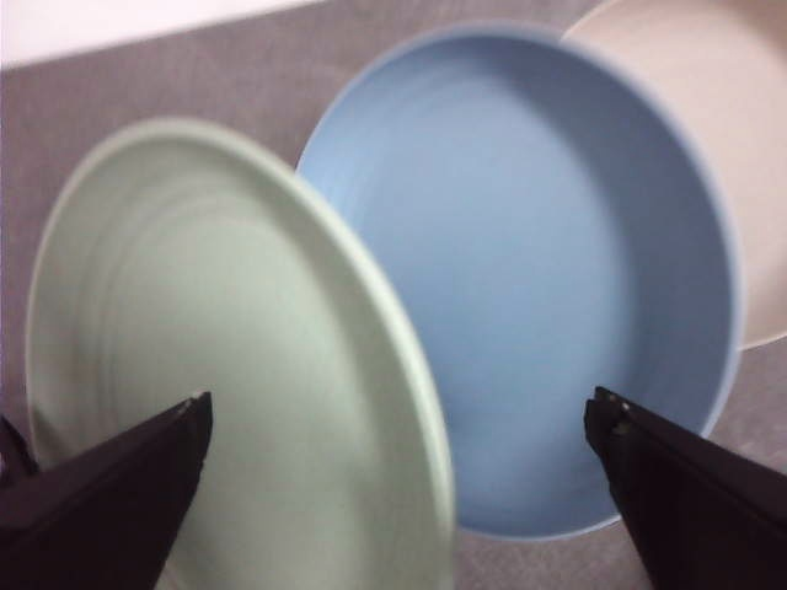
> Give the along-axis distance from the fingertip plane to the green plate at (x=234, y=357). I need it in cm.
5.5 cm more.
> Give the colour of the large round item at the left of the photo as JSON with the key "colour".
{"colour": "light green"}
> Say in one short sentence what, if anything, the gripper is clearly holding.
It isn't clearly holding anything, as its jaws are open on either side of a raised rim.
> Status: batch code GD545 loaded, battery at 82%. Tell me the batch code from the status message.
GD545
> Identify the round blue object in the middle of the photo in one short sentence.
It is a shallow bowl or deep plate.
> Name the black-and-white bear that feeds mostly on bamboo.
The giant panda
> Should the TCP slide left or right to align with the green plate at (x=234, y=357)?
Left!
